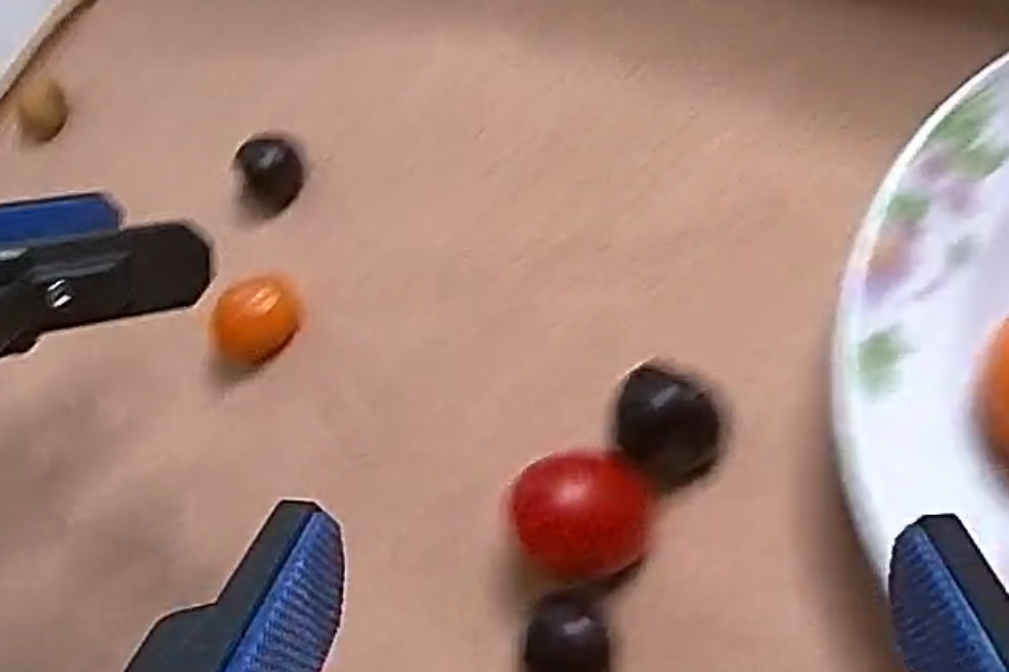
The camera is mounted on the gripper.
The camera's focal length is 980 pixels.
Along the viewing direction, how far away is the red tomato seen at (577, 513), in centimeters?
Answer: 20.5
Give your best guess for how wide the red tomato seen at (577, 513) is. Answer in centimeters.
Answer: 3.0
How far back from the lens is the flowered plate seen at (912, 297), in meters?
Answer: 0.203
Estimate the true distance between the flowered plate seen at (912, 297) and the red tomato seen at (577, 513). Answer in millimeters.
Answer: 85
